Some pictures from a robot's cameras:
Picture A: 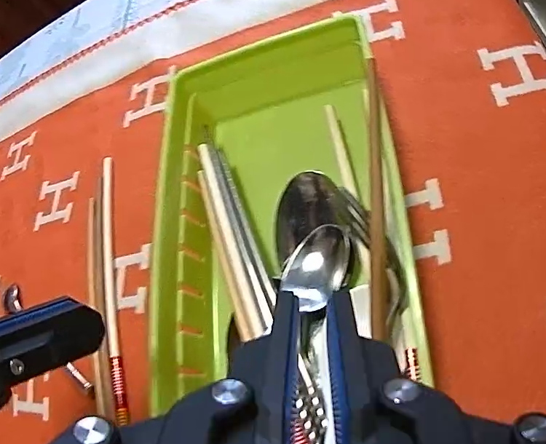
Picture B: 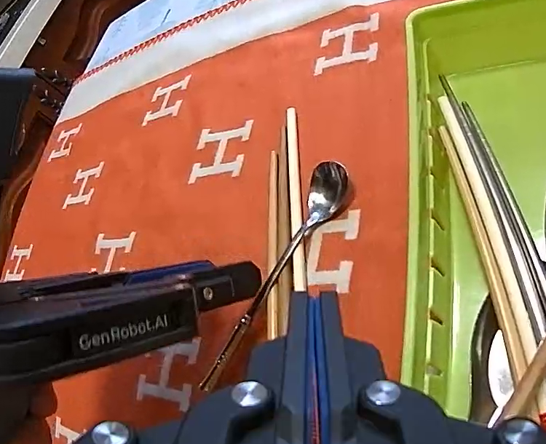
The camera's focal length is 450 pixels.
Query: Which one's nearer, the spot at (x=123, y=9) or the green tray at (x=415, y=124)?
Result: green tray at (x=415, y=124)
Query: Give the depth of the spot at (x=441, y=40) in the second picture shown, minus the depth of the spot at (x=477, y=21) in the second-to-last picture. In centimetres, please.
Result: -3.3
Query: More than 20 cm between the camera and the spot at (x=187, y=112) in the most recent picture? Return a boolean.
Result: true
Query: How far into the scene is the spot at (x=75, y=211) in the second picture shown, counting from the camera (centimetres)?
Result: 38.6
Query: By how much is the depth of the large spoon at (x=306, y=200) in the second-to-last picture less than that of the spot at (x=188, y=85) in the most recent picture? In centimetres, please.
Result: 16.2
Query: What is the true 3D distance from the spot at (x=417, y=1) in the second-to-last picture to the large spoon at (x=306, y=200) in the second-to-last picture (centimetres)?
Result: 17.1
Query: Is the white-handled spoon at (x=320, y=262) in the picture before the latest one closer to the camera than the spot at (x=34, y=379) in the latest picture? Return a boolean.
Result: false
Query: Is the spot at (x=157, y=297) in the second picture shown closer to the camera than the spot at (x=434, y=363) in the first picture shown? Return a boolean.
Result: true
